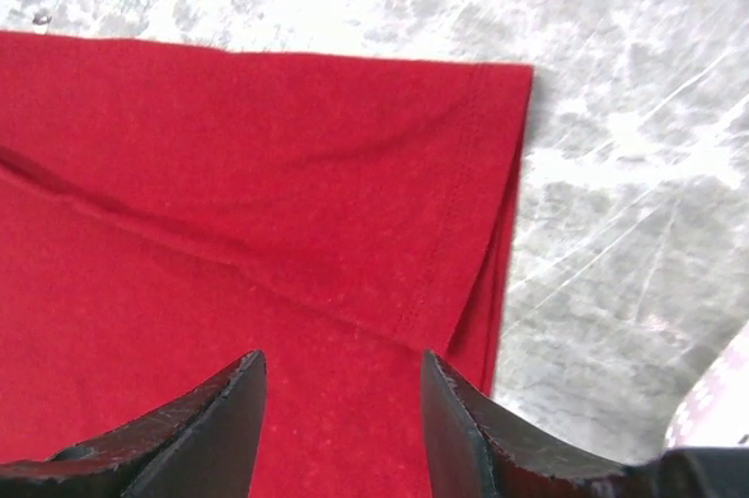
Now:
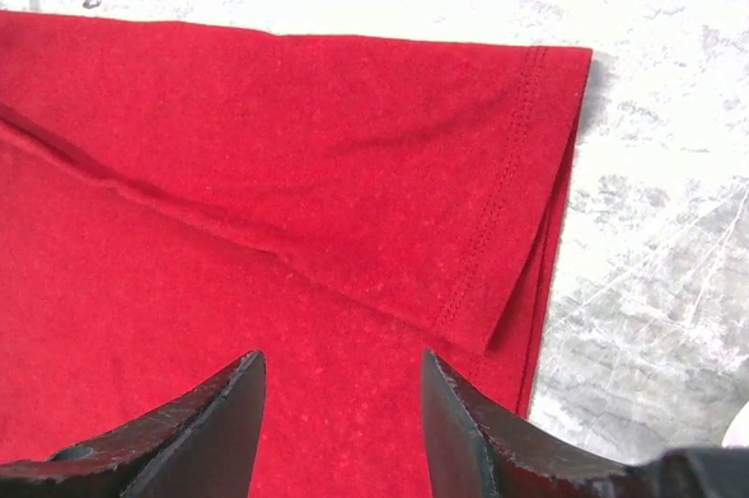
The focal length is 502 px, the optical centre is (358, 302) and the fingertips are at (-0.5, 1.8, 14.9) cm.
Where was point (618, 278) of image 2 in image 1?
[567, 282]
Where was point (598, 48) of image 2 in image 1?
[539, 64]
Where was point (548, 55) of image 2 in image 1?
[493, 72]
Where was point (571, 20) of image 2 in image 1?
[513, 38]
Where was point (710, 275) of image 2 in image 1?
[650, 275]
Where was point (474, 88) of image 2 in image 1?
[425, 103]
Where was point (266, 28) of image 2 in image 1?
[220, 46]
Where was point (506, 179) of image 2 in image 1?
[459, 190]
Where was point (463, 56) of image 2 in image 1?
[413, 73]
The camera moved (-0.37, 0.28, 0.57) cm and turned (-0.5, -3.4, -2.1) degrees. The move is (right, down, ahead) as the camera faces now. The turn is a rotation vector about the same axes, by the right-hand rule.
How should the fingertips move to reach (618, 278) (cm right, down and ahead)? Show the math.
Match in image 1: (567, 282)
Lens distortion: small, but the parallax is too slight for a reliable depth
Estimated depth ≈ 21.2 cm
Right of the camera = (x - centre x) · depth / focal length = (618 - 358) · 21.2 / 502 = 11.0 cm
Down from the camera = (y - centre y) · depth / focal length = (278 - 302) · 21.2 / 502 = -1.0 cm
Offset = (right, down, depth) - fingertips = (11.0, -1.0, 21.2) - (-0.5, 1.8, 14.9) = (11.5, -2.8, 6.3) cm
Is that point where the fingertips would close? no
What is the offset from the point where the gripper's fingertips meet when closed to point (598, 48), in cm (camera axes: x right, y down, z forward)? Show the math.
Match in image 1: (539, 64)
Lens distortion: small
Corrected for the turn = (539, 64) rotated by (0.5, 3.4, 2.1) degrees = (583, 60)
Shift in x = 583 - 598 = -15 px
Pixels from centre = 583 - 358 = 225 px
Depth = (focal length · move right - pixels from centre · move ahead) / shift = (502 · (-0.37) - 225 · 0.57) / (-15) = (-185.74 - 128.25) / (-15) = -313.99 / (-15) = 20.9 cm
Right of the camera ≈ 10.1 cm
Down from the camera ≈ -10.7 cm
Offset = (right, down, depth) - fingertips = (10.1, -10.7, 20.9) - (-0.5, 1.8, 14.9) = (10.6, -12.5, 6.0) cm
Is that point where the fingertips would close? no
